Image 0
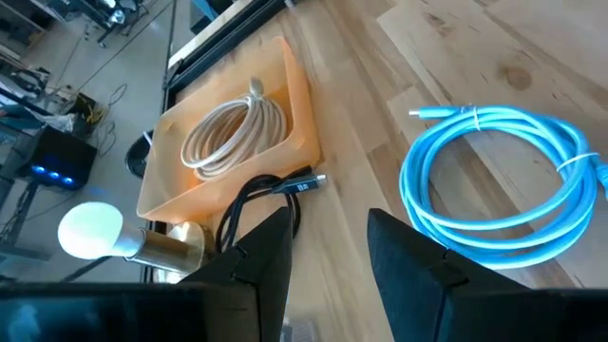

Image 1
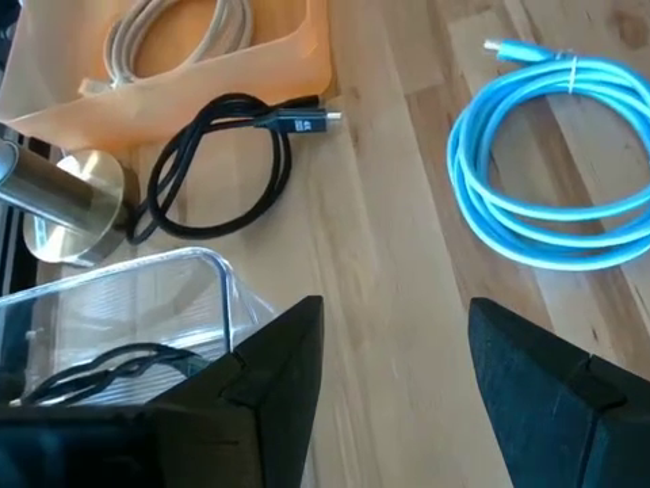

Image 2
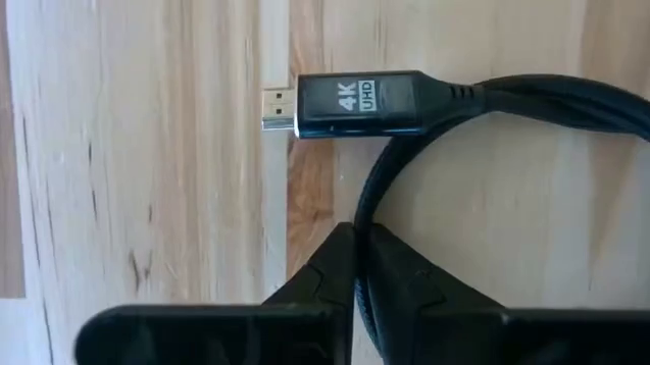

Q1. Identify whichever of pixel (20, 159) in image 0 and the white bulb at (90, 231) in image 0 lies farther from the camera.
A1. Farther: pixel (20, 159) in image 0

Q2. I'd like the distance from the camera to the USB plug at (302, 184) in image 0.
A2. Roughly 33.4 cm.

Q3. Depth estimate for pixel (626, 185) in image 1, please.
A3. Maybe 23.9 cm.

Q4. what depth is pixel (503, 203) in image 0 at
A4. 23.9 cm from the camera.

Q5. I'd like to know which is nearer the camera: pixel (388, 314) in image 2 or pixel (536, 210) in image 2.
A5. Pixel (388, 314) in image 2 is nearer.

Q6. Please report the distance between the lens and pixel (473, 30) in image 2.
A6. Somewhere near 10.7 cm.

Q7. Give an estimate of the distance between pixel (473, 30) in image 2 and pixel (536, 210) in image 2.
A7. It's about 6.4 cm.

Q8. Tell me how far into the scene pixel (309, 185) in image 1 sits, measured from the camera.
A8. I'd estimate 31.5 cm.

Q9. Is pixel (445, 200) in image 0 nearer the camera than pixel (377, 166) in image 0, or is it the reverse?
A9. Pretty sure it's pixel (445, 200) in image 0.

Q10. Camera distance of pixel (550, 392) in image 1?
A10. Depth: 6.8 cm.

